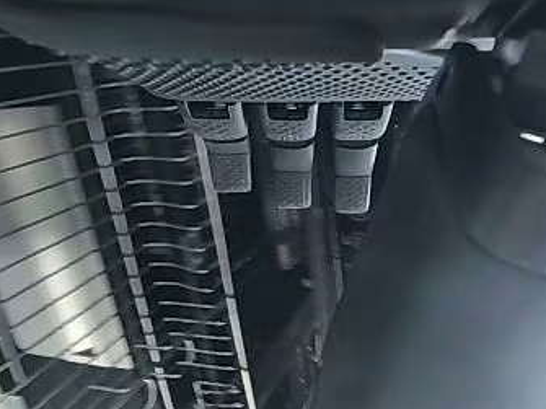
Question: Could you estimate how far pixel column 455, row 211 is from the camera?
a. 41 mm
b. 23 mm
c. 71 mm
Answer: c

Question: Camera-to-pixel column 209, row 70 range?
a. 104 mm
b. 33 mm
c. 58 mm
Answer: a

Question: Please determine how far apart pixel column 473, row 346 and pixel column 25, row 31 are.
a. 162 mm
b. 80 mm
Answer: b

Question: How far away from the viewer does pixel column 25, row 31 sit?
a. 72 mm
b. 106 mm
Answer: a

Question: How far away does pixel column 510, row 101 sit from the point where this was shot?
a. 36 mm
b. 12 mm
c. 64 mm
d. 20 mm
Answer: c

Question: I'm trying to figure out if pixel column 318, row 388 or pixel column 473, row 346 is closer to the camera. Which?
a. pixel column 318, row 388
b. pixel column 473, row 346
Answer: b

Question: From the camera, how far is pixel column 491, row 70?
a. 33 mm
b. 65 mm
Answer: b

